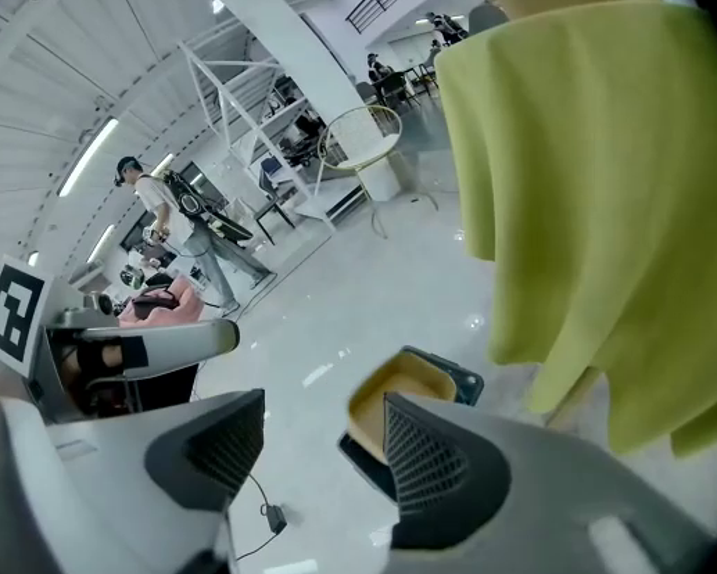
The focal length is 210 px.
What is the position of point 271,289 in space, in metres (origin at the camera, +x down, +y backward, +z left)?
(0.017, -1.696, 0.749)

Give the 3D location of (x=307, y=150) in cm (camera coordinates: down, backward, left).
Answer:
(-106.0, -141.9, 36.4)

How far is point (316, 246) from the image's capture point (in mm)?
1780

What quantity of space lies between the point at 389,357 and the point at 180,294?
2.048 meters

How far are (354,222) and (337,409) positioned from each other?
1392 millimetres

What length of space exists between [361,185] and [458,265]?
49.31 inches

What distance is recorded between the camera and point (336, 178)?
2.361 meters

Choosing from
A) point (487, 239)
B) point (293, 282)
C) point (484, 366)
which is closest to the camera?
point (487, 239)

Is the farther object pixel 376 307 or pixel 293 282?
pixel 293 282

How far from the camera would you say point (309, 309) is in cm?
122.7

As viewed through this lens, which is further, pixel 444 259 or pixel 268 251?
pixel 268 251

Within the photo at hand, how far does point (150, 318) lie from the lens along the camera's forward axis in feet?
3.887

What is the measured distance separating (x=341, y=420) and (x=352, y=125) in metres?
1.775

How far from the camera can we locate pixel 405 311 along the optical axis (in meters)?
0.891

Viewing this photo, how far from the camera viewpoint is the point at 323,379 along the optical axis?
2.785ft

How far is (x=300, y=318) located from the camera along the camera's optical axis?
1217 mm

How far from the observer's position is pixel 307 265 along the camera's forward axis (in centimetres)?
162.3

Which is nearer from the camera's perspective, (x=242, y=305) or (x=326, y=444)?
(x=326, y=444)

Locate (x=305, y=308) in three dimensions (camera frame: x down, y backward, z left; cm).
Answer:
(13.3, -125.6, 32.3)

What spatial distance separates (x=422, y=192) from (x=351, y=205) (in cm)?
70.5

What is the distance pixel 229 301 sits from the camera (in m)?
1.742

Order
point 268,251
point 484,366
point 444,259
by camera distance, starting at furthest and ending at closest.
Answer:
point 268,251 > point 444,259 > point 484,366

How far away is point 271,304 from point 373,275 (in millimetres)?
861
